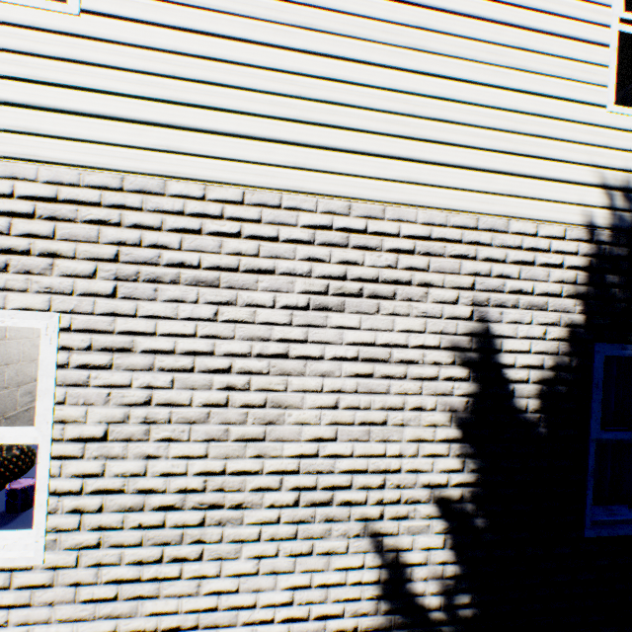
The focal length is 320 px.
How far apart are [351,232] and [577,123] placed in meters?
2.13

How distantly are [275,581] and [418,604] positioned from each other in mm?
1118

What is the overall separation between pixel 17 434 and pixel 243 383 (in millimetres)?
1417

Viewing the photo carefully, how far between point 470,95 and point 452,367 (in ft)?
6.92

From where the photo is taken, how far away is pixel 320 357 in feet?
7.47

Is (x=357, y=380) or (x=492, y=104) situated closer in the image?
(x=357, y=380)

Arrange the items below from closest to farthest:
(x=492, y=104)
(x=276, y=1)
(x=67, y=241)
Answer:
(x=67, y=241)
(x=276, y=1)
(x=492, y=104)

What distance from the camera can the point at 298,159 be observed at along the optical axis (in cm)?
225

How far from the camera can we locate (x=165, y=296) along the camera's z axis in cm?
212

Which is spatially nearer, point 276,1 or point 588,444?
point 276,1

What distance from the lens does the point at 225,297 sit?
218cm

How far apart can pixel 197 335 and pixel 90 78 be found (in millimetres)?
1797

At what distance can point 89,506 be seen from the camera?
205 centimetres

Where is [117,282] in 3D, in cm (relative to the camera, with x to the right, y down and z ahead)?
(-131, -22, 208)

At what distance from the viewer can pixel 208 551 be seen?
216cm

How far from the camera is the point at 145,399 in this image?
6.90 ft

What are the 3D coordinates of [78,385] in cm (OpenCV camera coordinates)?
(-154, 45, 204)

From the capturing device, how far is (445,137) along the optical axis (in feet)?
7.91

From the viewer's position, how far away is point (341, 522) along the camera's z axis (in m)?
2.30

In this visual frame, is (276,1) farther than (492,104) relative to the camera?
No

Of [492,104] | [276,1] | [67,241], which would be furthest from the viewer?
[492,104]

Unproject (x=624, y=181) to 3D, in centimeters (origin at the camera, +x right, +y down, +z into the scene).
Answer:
(259, -113, 265)

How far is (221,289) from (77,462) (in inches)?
56.9
